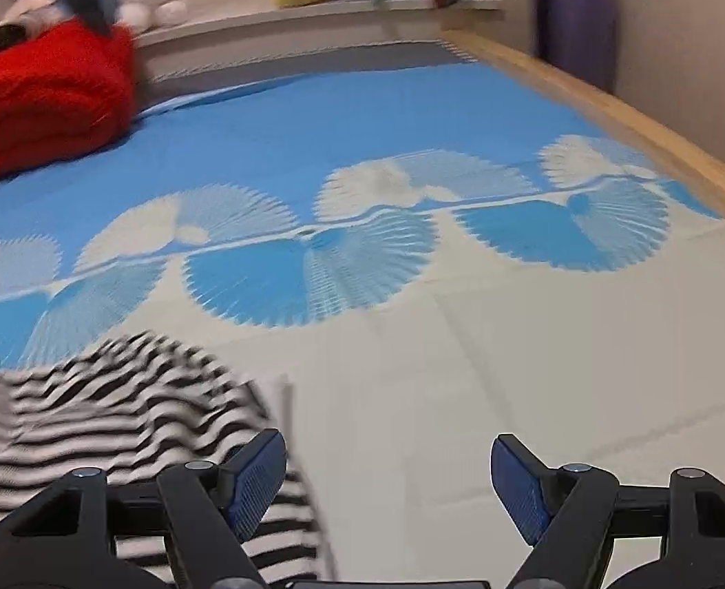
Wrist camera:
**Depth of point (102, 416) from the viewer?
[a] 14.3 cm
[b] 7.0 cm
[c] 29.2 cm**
c

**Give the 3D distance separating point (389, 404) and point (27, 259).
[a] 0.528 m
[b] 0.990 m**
a

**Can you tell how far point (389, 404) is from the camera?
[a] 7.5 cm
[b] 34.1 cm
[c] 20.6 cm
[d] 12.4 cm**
b

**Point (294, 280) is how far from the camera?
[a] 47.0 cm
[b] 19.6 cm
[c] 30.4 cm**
a

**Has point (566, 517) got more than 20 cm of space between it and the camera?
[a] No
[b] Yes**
a

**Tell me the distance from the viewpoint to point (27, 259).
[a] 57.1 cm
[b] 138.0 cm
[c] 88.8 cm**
a

